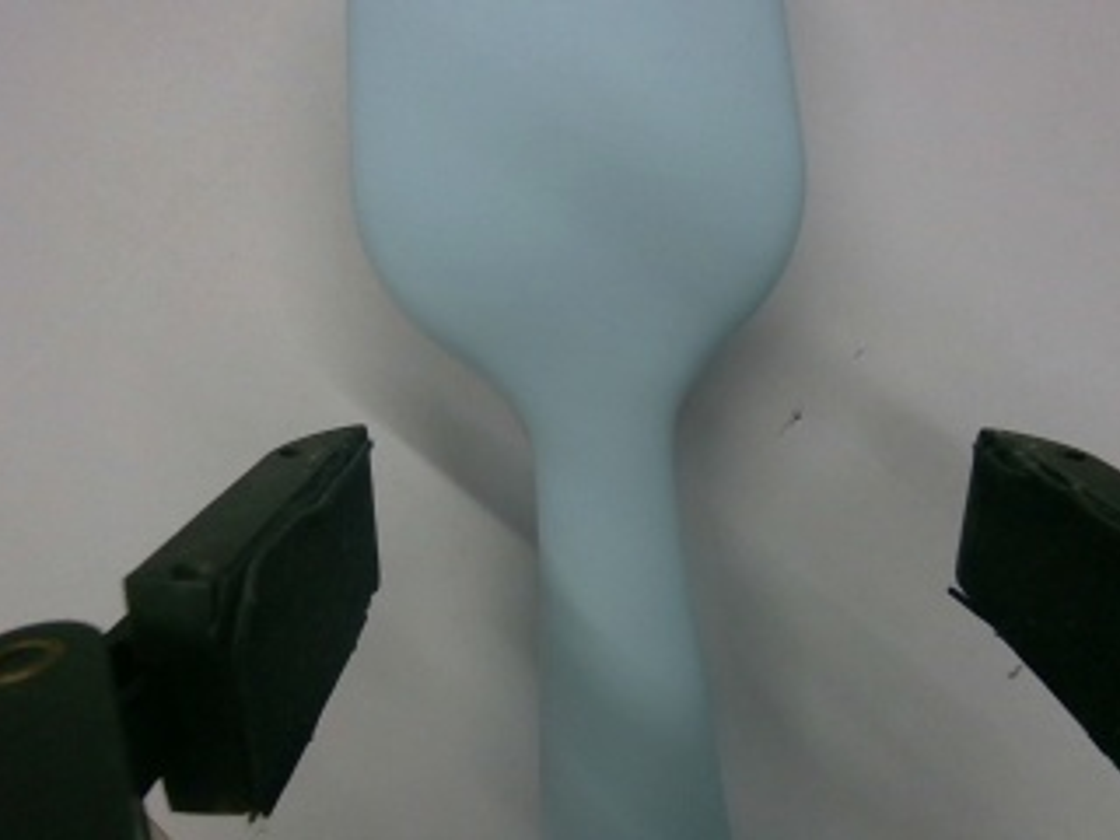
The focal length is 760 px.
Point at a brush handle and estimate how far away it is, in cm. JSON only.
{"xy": [631, 768], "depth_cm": 10.0}
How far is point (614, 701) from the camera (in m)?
0.102
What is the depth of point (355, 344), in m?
0.145
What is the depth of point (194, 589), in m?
0.061
